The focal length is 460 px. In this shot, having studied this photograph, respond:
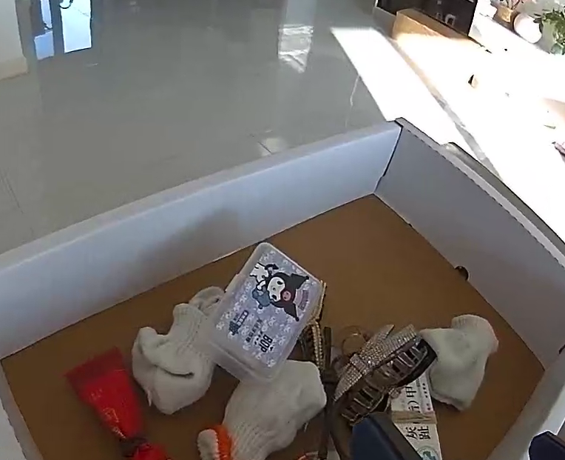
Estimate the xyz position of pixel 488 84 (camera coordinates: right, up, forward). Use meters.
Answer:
(1.346, 0.921, 2.579)

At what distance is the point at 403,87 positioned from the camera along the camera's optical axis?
2.31 metres

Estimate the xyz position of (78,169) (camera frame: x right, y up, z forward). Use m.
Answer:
(-0.618, 0.200, 1.296)

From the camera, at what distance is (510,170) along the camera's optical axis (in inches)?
77.42

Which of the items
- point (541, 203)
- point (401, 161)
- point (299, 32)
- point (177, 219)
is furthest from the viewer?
point (299, 32)

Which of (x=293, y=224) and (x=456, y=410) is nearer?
(x=456, y=410)

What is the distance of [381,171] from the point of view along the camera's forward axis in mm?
525

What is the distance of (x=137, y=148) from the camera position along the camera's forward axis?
1432 mm

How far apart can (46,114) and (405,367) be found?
160.9 centimetres

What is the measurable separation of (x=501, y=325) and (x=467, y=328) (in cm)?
9.4

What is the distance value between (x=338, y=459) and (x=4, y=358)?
0.26 meters

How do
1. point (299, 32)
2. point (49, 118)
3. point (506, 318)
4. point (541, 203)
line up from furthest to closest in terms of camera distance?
point (299, 32) > point (541, 203) > point (49, 118) > point (506, 318)

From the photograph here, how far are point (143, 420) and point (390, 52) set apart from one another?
2.83 meters

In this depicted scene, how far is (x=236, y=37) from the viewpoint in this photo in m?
2.36

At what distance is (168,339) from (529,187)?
2.06 metres

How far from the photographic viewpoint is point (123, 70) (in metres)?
1.85

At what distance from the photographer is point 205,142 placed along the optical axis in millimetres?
1536

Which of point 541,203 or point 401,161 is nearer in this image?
point 401,161

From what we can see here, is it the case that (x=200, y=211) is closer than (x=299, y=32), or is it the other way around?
(x=200, y=211)

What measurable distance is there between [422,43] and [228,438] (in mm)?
2962

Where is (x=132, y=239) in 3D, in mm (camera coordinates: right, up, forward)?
(-107, -6, 314)

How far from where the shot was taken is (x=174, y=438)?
0.922ft

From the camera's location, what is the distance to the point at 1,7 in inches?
56.26
